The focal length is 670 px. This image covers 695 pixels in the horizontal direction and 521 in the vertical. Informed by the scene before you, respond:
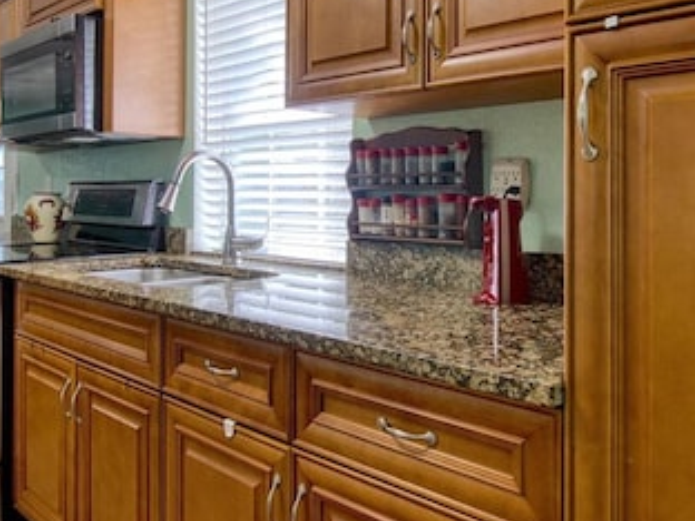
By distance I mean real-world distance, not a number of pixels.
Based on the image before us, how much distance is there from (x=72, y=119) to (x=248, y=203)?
76cm

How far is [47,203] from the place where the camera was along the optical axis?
3.16 metres

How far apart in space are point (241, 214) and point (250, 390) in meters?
1.21

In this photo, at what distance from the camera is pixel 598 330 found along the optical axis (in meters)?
0.87

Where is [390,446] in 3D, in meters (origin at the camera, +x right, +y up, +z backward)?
(0.07, -0.30, -1.13)

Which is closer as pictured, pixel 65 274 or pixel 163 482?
pixel 163 482

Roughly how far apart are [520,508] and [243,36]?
1.95m

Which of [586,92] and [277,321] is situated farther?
[277,321]

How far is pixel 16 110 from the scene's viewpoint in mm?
2869

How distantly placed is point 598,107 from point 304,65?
0.97 metres

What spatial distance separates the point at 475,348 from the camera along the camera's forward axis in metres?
1.08

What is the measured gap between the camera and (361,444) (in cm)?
117

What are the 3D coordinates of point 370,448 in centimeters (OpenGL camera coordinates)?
(4, -31, -116)

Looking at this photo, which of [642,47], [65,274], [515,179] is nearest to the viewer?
[642,47]

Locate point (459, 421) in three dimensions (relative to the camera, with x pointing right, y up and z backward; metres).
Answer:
(0.17, -0.23, -1.03)

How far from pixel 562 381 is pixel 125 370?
45.9 inches

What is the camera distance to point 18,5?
115 inches

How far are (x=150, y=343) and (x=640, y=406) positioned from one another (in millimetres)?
1137

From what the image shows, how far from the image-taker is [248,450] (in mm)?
1385

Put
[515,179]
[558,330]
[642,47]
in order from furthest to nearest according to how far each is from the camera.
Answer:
[515,179] > [558,330] > [642,47]

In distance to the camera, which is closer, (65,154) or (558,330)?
(558,330)

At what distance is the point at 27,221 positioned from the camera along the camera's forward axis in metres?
3.18

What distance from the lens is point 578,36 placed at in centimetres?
87
